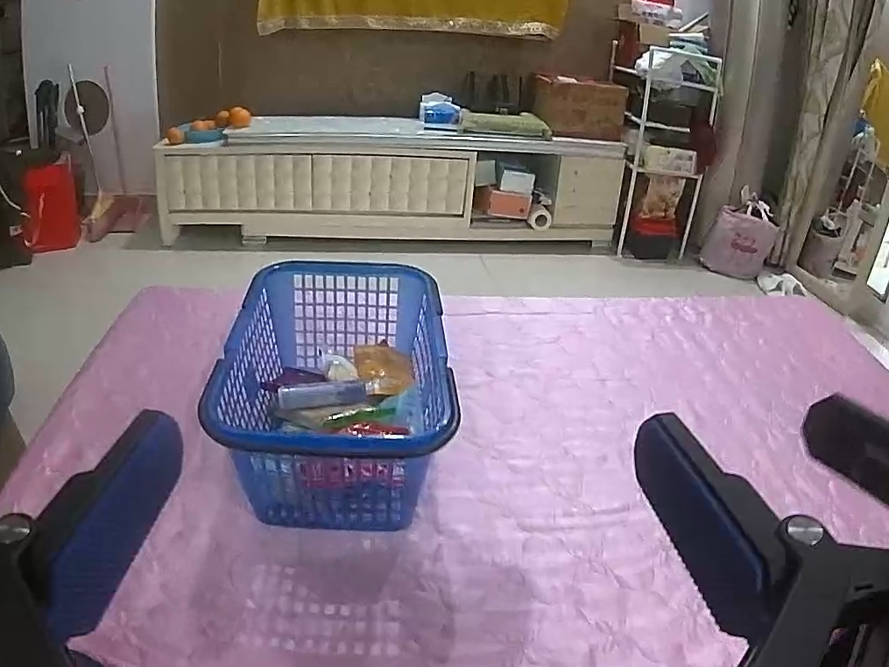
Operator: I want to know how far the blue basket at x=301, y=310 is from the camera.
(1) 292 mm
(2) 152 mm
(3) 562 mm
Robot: 3
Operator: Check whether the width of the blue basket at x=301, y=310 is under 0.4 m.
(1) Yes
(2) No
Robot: 1
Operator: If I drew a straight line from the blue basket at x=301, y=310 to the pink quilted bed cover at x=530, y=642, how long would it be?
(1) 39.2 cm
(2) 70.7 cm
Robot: 1
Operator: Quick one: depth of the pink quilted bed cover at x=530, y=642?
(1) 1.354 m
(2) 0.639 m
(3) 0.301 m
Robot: 3
